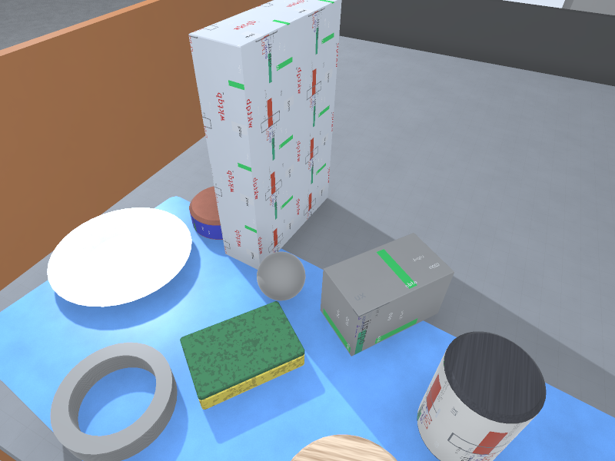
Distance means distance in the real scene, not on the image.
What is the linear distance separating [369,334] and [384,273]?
6.5 cm

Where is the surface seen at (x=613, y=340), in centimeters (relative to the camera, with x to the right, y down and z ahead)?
(34.2, 12.3, 45.8)

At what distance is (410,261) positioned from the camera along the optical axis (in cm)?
43.6

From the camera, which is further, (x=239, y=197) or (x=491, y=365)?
(x=239, y=197)

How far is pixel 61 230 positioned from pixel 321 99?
0.54 metres

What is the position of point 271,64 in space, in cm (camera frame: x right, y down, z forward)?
(-3.3, -15.3, 37.7)

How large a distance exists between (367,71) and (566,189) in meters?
0.53

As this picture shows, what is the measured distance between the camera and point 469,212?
61.4 cm

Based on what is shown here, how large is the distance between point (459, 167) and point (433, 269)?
1.092ft

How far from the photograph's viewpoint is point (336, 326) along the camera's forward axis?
447 millimetres

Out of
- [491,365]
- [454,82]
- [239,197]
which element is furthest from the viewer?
[454,82]

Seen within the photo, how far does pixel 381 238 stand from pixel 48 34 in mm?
587

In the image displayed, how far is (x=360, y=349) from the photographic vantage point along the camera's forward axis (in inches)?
17.20

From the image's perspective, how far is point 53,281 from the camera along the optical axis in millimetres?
479

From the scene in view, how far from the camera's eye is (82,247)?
532 millimetres

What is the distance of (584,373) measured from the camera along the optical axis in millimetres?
429

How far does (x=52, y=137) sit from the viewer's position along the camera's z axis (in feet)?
2.18

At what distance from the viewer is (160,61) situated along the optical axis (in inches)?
32.25

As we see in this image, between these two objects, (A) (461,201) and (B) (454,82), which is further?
(B) (454,82)

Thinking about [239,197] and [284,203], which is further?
[284,203]

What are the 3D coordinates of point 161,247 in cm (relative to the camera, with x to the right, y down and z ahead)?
(-19.4, 2.2, 54.2)

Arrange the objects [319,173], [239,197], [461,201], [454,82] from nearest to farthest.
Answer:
[239,197] → [319,173] → [461,201] → [454,82]

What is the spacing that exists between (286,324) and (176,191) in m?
0.32
